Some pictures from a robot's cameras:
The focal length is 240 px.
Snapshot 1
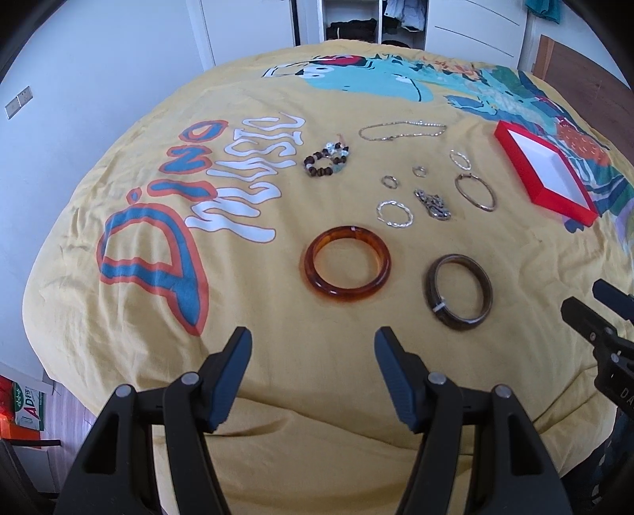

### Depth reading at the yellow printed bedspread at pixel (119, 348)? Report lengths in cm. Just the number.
18.2

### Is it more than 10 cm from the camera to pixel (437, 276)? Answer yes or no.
yes

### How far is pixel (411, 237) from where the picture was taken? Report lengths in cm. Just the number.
23.1

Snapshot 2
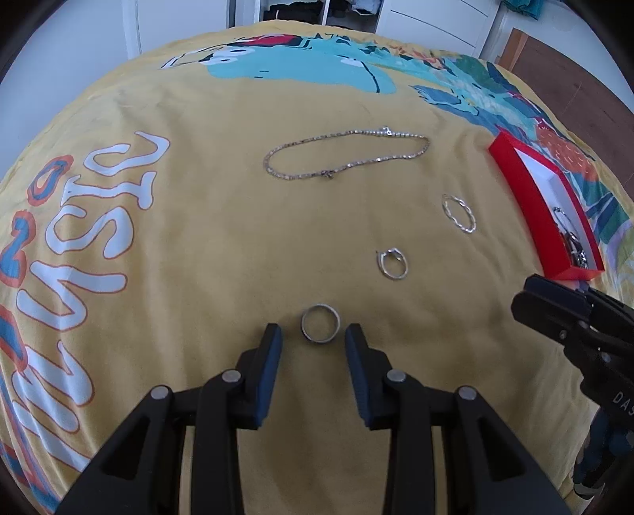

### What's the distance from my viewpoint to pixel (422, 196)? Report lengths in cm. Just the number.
17.9

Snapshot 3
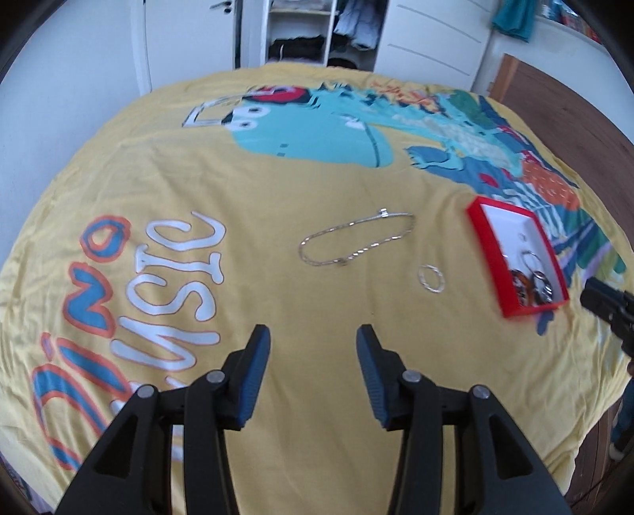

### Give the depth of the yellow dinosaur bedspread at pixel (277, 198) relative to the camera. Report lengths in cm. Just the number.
32.2

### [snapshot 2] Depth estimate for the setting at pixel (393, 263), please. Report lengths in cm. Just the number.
14.6

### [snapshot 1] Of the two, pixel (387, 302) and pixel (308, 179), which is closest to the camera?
pixel (387, 302)

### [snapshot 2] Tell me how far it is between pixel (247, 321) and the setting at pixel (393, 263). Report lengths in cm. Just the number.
9.3

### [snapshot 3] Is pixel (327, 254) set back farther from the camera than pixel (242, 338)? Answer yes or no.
yes

